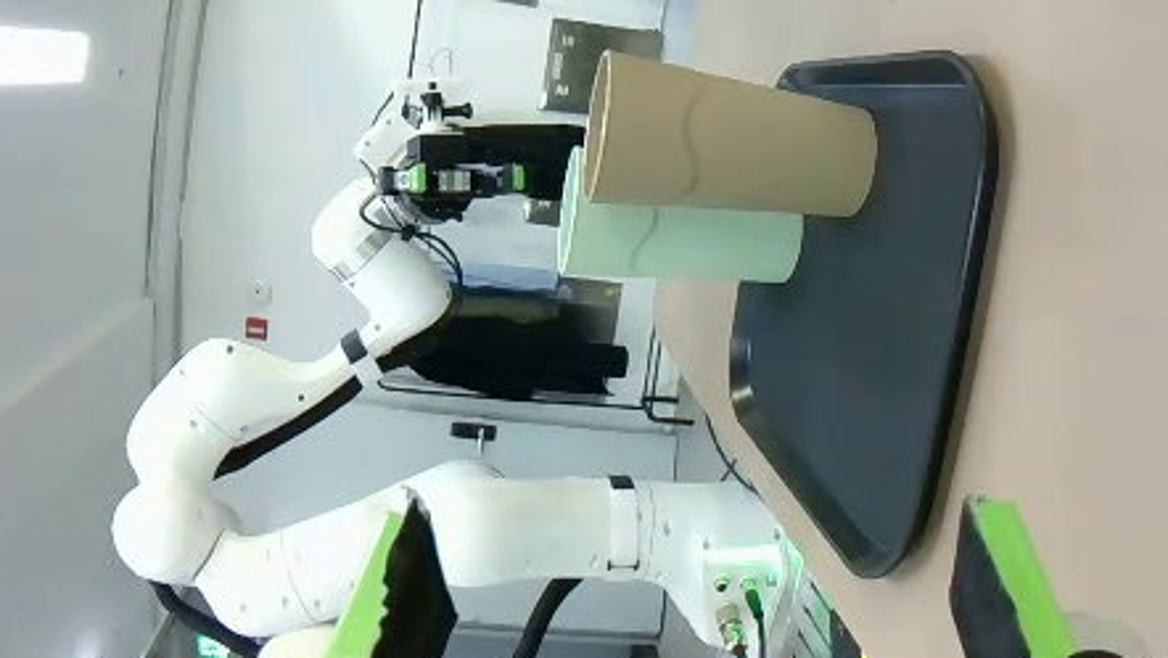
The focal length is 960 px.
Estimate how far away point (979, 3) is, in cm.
43.5
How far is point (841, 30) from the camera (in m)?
0.622
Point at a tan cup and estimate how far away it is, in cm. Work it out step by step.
Pixel: (677, 138)
Edges: (726, 207), (737, 81)
Size in pixels = sqrt((737 - 726)**2 + (207 - 81)**2) = 126 px
True size ~ 7.0 cm
Distance from the camera = focal length * true size / size in pixels = 960 * 7.0 / 126 = 53.3 cm
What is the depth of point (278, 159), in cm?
398.5
